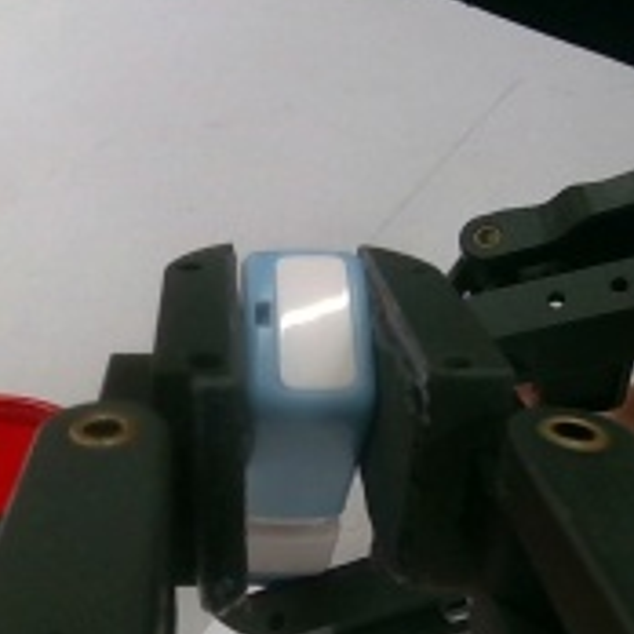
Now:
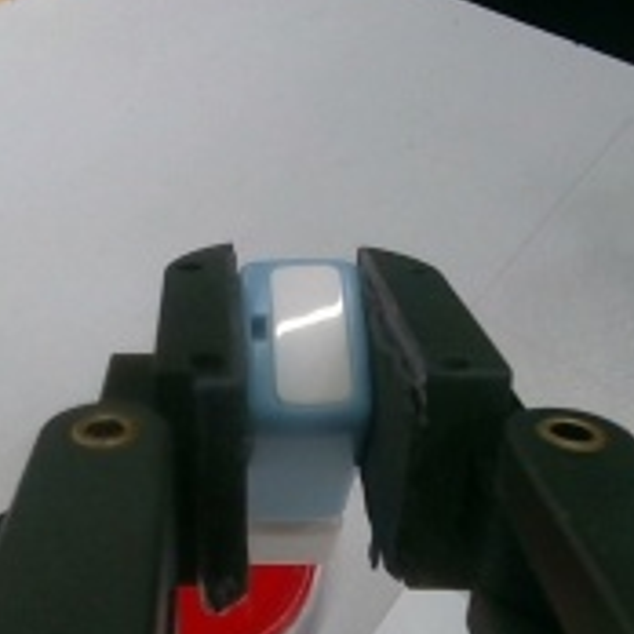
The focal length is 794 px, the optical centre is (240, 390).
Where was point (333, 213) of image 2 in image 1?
[199, 176]
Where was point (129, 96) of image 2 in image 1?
out of view
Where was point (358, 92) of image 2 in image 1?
[237, 53]
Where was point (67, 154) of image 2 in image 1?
out of view
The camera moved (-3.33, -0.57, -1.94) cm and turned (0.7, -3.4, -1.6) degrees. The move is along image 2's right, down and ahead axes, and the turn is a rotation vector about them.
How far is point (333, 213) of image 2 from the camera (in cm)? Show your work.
Match in image 1: (199, 176)
Lens distortion: small
With the camera's turn undone = (199, 176) rotated by (-0.7, 3.4, 1.6) degrees = (252, 186)
Parallax in x = 252 − 333 = -81 px
Pixels from centre = 252 − 240 = 12 px
Depth = (focal length × move right − pixels from centre × move ahead) ÷ parallax = (794 × (-3.33) − 12 × (-1.94)) ÷ (-81) = (-2644.02 − (-23.28)) ÷ (-81) = -2620.74 ÷ (-81) = 32.4 cm
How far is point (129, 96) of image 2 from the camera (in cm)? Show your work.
Match in image 1: out of view, so can't triangulate
Depth ≈ 36.5 cm
